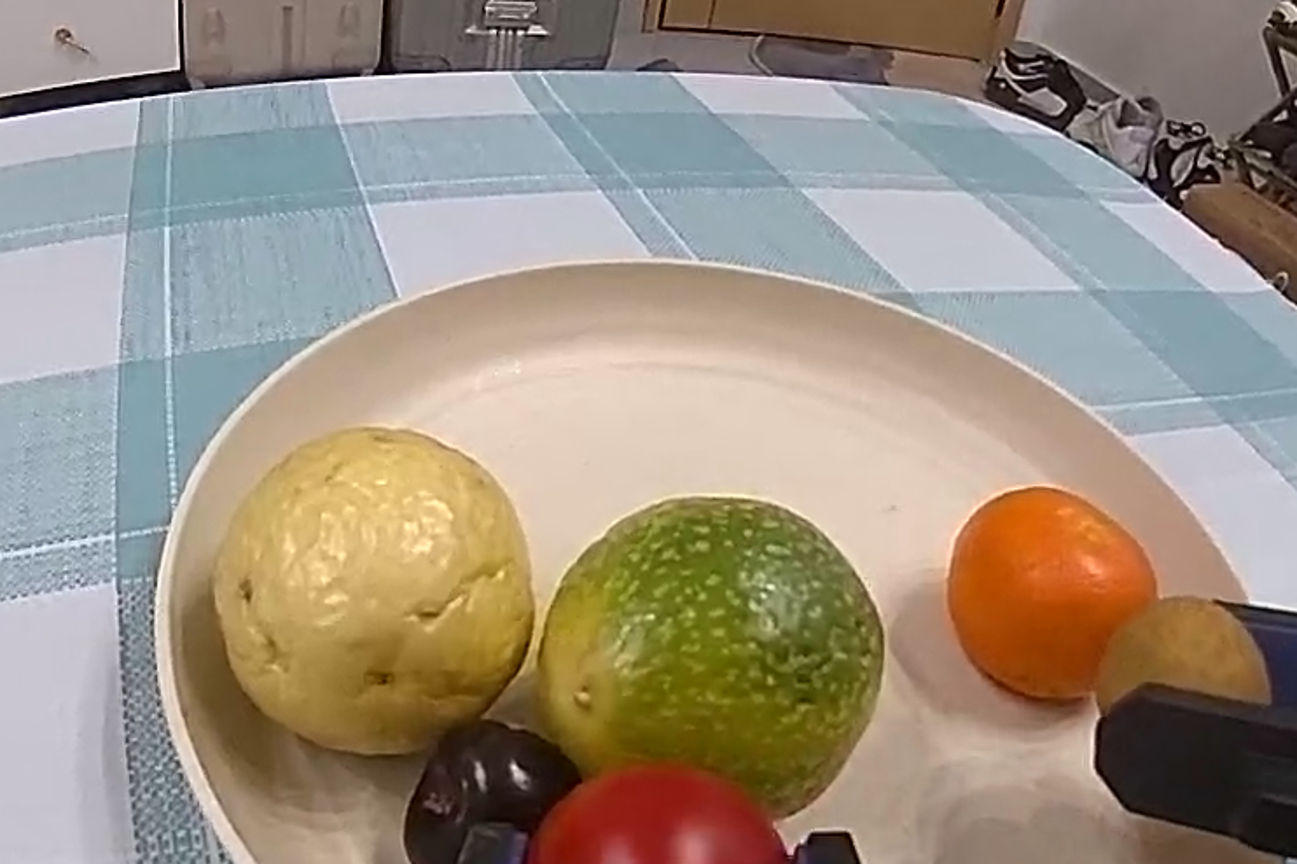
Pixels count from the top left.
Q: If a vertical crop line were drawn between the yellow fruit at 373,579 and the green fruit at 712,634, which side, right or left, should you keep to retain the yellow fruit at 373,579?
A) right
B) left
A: B
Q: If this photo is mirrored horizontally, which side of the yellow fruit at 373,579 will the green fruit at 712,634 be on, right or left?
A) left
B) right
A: A
